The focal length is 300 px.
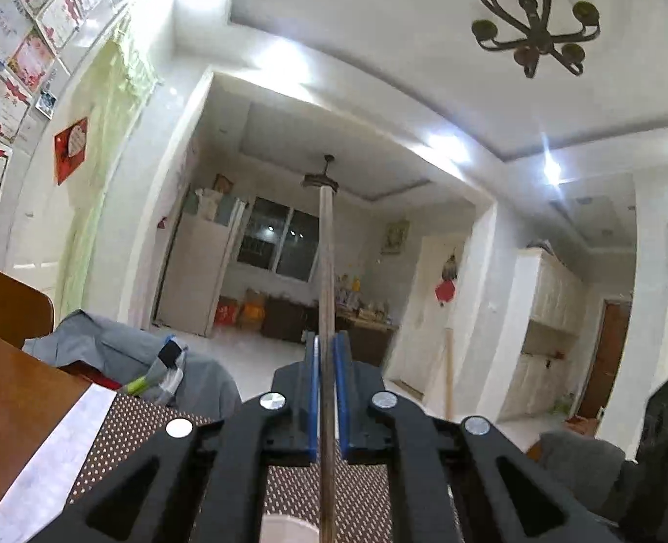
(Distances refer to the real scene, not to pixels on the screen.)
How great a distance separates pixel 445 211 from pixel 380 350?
2002 millimetres

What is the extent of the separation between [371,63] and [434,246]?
8.368 feet

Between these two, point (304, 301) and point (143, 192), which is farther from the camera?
point (304, 301)

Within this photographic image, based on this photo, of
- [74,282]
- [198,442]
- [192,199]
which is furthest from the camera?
[192,199]

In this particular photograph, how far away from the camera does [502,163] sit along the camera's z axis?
7.715 ft

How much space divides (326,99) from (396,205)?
98.67 inches

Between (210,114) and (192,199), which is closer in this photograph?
(210,114)

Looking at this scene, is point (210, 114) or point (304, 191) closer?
point (210, 114)

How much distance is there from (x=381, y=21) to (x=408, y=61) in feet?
1.245

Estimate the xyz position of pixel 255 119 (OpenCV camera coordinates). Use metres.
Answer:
(-0.908, -1.778, 3.111)

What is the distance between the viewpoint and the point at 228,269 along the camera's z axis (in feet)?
14.757

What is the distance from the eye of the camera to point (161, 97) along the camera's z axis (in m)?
1.719

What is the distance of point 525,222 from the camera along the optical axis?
10.063 feet

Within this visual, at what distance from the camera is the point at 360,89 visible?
6.625 feet

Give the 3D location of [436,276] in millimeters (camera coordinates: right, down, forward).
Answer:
(1328, 67, 3742)

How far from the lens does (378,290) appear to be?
4514mm

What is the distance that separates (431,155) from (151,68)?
8.118 ft

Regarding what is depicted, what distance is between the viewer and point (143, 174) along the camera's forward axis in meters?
1.738

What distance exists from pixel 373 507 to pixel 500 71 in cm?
223.7

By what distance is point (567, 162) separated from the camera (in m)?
1.905

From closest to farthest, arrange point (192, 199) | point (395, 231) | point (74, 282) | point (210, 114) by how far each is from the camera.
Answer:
point (74, 282) < point (210, 114) < point (192, 199) < point (395, 231)

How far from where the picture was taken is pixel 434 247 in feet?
12.415

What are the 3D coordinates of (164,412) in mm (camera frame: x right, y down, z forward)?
(-300, 254, 429)
